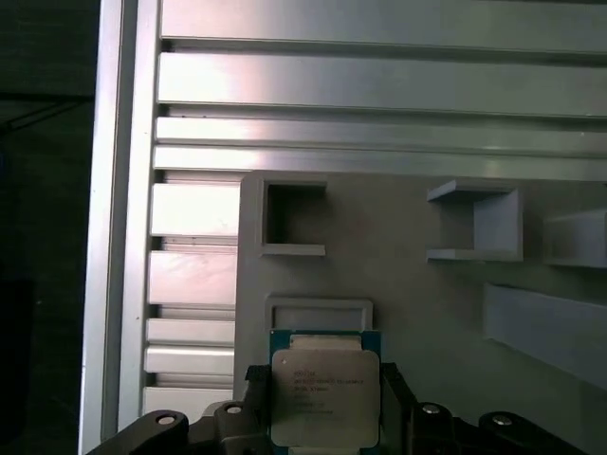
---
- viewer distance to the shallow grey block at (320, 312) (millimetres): 203
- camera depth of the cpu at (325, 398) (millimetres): 146
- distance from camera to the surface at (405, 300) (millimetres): 214
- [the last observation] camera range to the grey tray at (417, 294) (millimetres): 214
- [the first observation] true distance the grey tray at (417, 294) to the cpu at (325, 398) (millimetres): 93
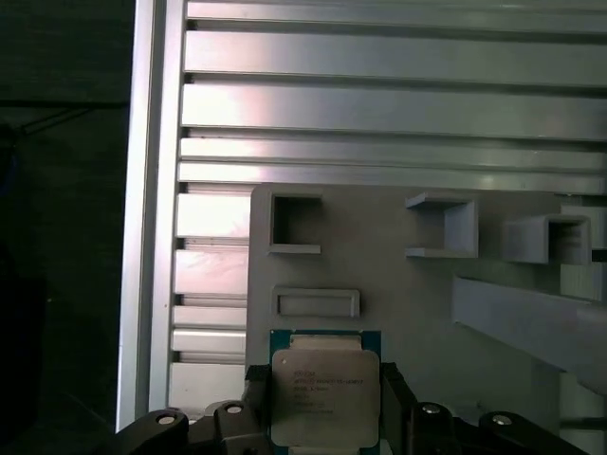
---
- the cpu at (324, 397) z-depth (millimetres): 147
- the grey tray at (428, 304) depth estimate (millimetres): 259
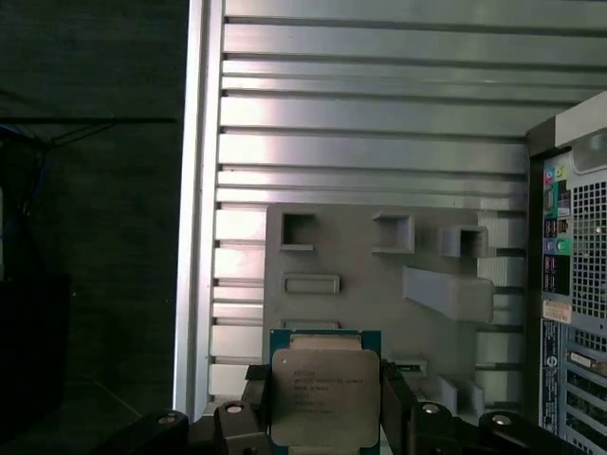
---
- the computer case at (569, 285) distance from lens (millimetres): 336
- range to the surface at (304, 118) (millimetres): 397
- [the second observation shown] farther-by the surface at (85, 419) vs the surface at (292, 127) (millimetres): 809
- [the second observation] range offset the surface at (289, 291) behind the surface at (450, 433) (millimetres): 152
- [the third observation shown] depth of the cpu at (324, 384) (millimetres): 147
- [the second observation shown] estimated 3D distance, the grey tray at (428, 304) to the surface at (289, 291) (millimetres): 96
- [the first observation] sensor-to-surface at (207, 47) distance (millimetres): 229
